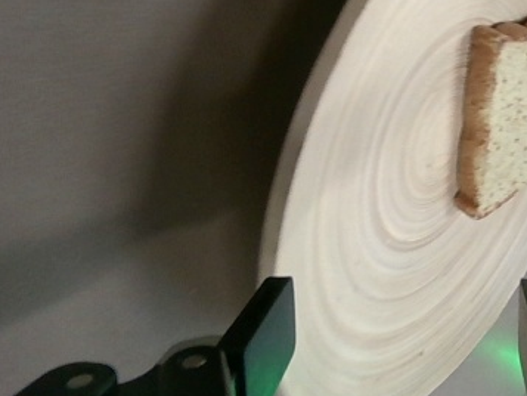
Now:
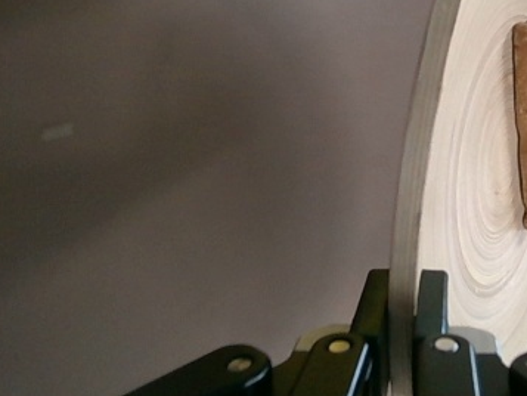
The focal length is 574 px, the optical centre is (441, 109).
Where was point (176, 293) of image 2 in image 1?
out of view
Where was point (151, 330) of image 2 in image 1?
out of view
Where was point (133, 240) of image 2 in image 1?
out of view
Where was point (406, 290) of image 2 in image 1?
moved
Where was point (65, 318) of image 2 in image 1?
out of view
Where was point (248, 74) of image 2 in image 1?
out of view
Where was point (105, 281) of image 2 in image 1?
out of view
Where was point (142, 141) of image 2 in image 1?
out of view
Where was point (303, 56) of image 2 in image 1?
out of view
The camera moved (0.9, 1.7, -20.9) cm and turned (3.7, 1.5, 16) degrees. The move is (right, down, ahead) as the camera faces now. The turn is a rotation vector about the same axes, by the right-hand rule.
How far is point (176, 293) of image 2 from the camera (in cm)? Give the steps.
Same point in image 1: out of view, so can't triangulate
Estimated depth ≈ 30.8 cm
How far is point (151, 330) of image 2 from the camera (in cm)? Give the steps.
Same point in image 1: out of view, so can't triangulate
Estimated depth ≈ 29.6 cm
